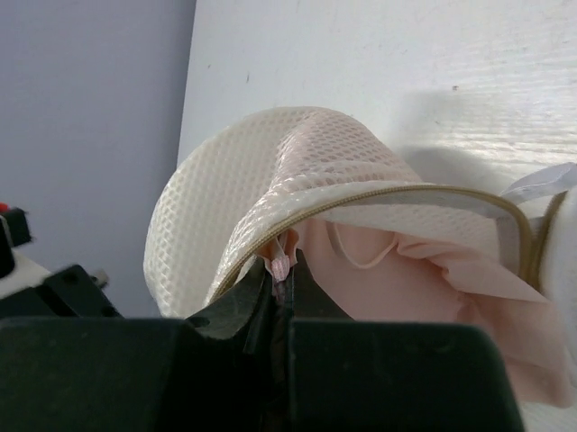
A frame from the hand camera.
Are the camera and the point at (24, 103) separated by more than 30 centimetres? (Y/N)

Y

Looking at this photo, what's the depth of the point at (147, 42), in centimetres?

59.3

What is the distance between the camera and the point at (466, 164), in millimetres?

213

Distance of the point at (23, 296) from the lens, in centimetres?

18.3

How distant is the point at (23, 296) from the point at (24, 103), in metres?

0.472

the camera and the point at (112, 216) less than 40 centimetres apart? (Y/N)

N

